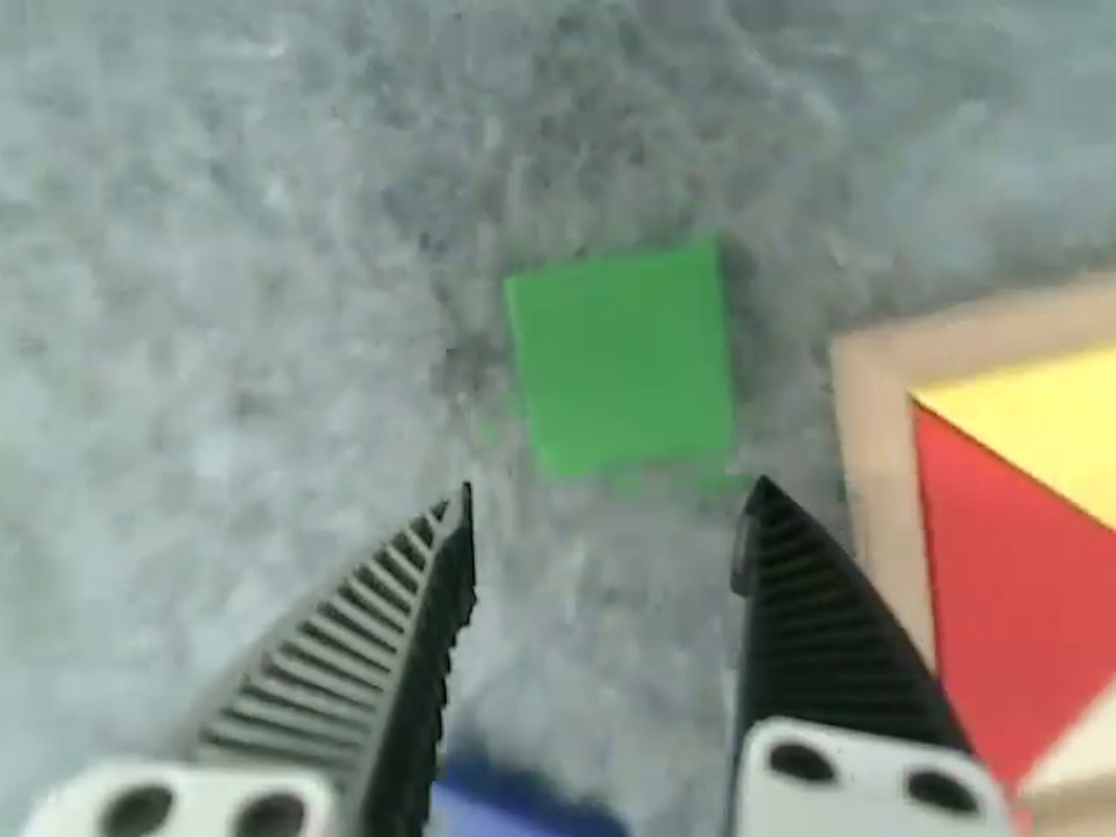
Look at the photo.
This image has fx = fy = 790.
Operator: How much is the width of the green square near column 619, row 358?
A. 5.8 cm
B. 3.5 cm
Robot: B
Operator: If I'm looking through this camera, how far away is the green square near column 619, row 358?
A. 8.4 cm
B. 5.5 cm
C. 3.6 cm
D. 13.0 cm
Robot: D
